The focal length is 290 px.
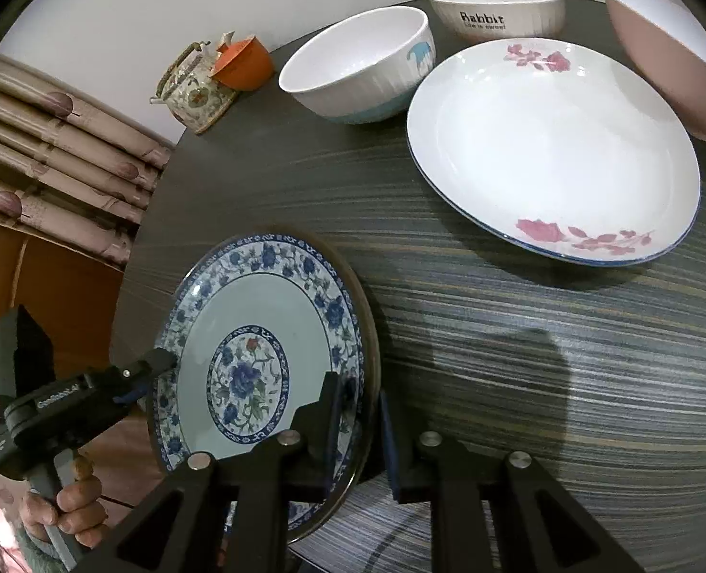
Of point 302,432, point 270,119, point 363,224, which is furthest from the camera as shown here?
point 270,119

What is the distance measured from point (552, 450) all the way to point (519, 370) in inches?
1.65

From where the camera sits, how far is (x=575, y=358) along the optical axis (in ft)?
0.322

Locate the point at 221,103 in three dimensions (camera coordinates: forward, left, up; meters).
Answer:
(0.354, 0.202, 0.284)

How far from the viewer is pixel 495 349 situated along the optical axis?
119 millimetres

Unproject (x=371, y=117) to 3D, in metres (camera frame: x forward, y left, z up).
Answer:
(0.170, -0.012, 0.112)

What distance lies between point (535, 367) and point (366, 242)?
11.2 cm

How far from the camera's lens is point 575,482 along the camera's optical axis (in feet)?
0.259

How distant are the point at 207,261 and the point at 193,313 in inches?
1.54

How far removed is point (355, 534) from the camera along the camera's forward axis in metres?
0.119

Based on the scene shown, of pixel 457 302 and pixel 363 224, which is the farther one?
pixel 363 224

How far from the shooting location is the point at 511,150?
0.434 ft

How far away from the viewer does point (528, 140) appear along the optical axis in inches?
5.06

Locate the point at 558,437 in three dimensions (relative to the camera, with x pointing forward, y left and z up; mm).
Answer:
(92, -90, -65)

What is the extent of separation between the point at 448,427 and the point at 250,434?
0.362 ft

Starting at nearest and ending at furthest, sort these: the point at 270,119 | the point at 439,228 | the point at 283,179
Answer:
the point at 439,228 → the point at 283,179 → the point at 270,119

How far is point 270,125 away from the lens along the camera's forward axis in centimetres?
27.2

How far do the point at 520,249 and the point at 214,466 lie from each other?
0.148 meters

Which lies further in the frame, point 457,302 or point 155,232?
point 155,232

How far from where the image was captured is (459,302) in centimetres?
13.3

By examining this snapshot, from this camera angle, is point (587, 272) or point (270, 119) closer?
point (587, 272)

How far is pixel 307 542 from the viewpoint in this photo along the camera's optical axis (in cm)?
12.9

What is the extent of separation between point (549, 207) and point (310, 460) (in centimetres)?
14.4
